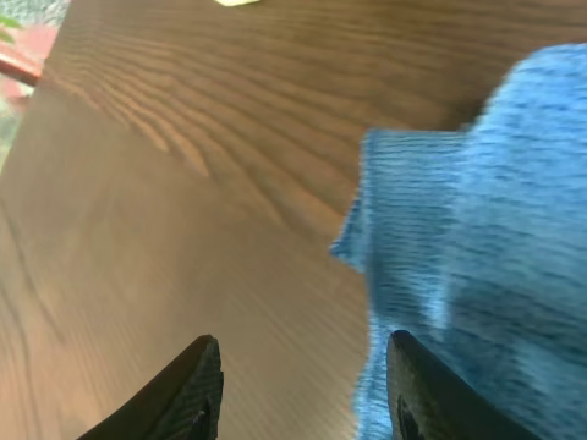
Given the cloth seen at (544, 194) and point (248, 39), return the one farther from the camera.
point (248, 39)
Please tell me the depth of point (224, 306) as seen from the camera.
8.3 inches
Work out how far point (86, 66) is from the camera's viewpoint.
17.9 inches
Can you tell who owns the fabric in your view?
No, I can't tell from a photo.
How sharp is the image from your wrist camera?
The image is somewhat soft and blurry, especially toward the edges.
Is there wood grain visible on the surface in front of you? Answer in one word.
Yes
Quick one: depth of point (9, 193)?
21.5 inches
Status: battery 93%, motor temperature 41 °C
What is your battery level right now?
93%
